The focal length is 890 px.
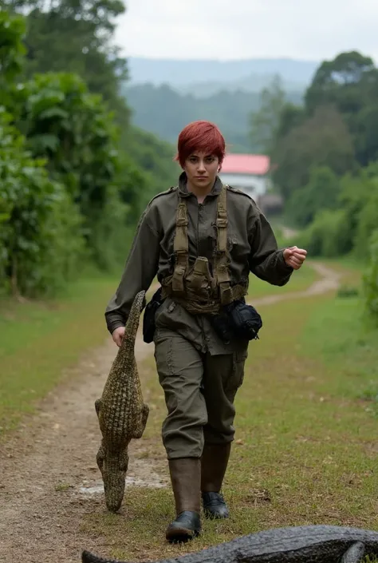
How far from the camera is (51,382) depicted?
30.0ft

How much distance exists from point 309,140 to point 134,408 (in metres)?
57.2

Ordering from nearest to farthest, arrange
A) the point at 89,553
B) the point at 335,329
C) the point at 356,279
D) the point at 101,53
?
the point at 89,553 → the point at 335,329 → the point at 356,279 → the point at 101,53

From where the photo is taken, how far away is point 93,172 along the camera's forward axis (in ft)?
84.1

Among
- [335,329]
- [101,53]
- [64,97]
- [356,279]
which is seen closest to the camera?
[335,329]

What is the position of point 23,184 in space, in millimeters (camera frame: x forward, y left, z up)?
(15984, 2978, 1737)

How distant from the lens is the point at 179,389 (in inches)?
178

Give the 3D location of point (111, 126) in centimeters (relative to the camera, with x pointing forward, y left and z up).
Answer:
(2567, 225, 447)

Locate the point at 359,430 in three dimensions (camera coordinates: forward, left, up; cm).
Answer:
(721, -138, -120)

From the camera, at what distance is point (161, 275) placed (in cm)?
479

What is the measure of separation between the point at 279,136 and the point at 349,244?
24.4m

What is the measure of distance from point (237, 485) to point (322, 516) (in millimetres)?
787

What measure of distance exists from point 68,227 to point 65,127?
3.31 meters

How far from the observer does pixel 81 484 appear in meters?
5.50

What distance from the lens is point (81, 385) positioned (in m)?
9.30

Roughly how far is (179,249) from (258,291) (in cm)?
2092

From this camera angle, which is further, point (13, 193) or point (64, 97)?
point (64, 97)

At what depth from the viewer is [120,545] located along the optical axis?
424 cm

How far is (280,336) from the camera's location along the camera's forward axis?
1434cm

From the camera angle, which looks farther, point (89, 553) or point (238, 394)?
point (238, 394)

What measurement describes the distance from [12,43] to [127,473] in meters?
13.6

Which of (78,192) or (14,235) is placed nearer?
(14,235)

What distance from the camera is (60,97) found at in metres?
21.9
